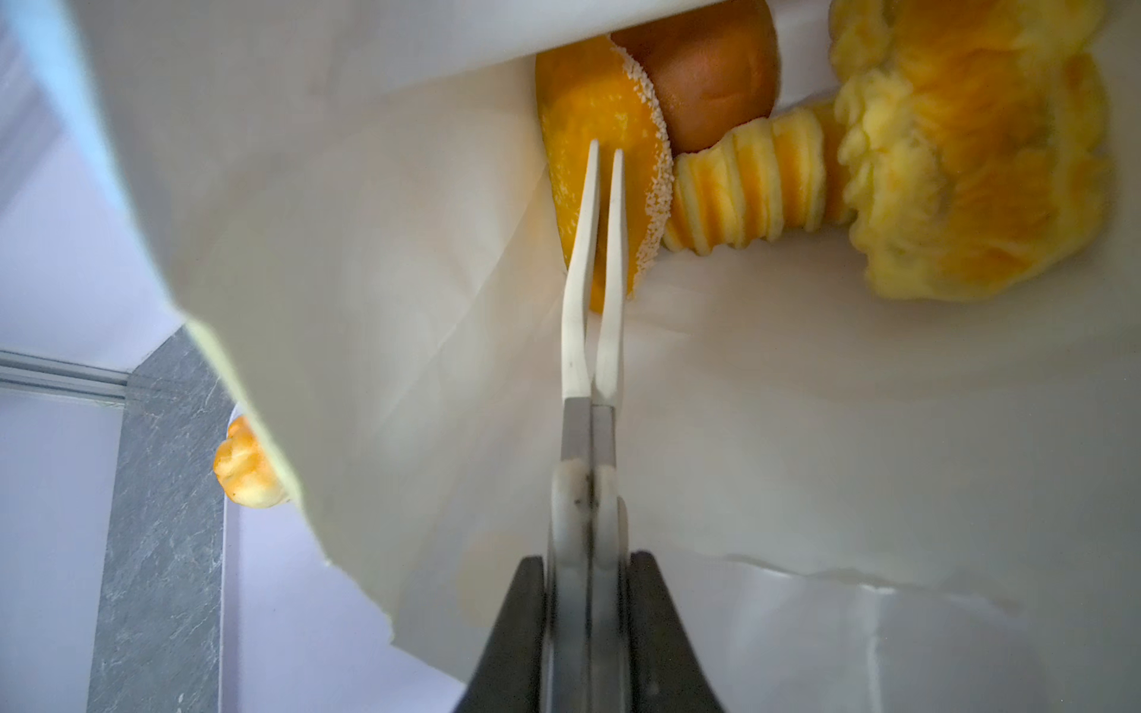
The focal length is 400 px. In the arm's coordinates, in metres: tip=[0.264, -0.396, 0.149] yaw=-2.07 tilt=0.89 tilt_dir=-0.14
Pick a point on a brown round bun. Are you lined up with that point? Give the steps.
Brown round bun: at (707, 55)
Spot straight below the gripper: (677, 541)
Error right in the image ≈ 0.047 m
Error up in the image ≈ 0.171 m
Image right, in the arm's axes = (cos(yaw), sin(yaw)) = (cos(-2.07), sin(-2.07)) = (-0.479, -0.878)
Image up, in the arm's axes = (-sin(yaw), cos(yaw)) = (0.878, -0.479)
Move = error right × image right + error up × image up = 0.047 × (-0.479, -0.878) + 0.171 × (0.878, -0.479) = (0.128, -0.123) m
Target = tip + move = (0.264, -0.396) + (0.128, -0.123) = (0.392, -0.519) m
Distance to move = √(0.128² + (-0.123)²) = 0.178 m
Lined up (within 0.02 m)? 0.178 ≥ 0.02, so no
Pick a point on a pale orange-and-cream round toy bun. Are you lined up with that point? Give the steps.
Pale orange-and-cream round toy bun: at (247, 479)
Spot straight below the gripper: (677, 541)
Error right in the image ≈ -0.322 m
Error up in the image ≈ 0.036 m
Image right, in the arm's axes = (cos(yaw), sin(yaw)) = (cos(-2.07), sin(-2.07)) = (-0.479, -0.878)
Image up, in the arm's axes = (-sin(yaw), cos(yaw)) = (0.878, -0.479)
Move = error right × image right + error up × image up = -0.322 × (-0.479, -0.878) + 0.036 × (0.878, -0.479) = (0.186, 0.265) m
Target = tip + move = (0.264, -0.396) + (0.186, 0.265) = (0.450, -0.131) m
Distance to move = √(0.186² + 0.265²) = 0.324 m
Lined up (within 0.02 m)? 0.324 ≥ 0.02, so no
